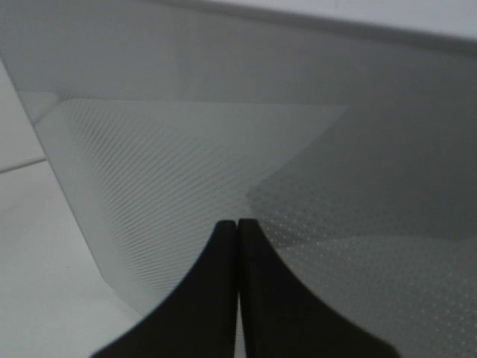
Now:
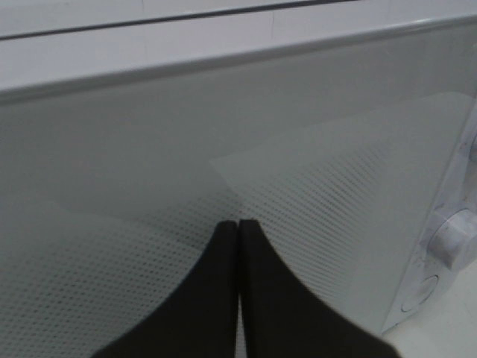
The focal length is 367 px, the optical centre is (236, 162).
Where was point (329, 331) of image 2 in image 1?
on the gripper
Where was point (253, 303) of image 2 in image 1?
on the gripper
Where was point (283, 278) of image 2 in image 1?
on the gripper
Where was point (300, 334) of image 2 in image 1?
on the gripper
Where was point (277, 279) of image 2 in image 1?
on the gripper
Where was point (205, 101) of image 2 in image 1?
out of view
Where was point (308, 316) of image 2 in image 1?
on the gripper
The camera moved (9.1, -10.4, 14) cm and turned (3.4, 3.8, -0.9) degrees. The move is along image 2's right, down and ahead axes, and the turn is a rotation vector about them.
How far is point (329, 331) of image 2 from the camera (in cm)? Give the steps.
Same point in image 1: it moves with the camera, so can't triangulate
Depth ≈ 6.2 cm
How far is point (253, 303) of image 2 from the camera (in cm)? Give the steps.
Same point in image 1: it moves with the camera, so can't triangulate
Depth ≈ 7.4 cm
